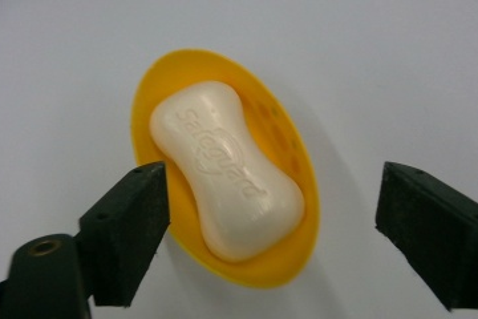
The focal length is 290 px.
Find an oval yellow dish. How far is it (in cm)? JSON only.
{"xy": [290, 150], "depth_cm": 14.3}
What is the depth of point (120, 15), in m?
0.234
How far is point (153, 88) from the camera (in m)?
0.145
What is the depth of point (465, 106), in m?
0.210
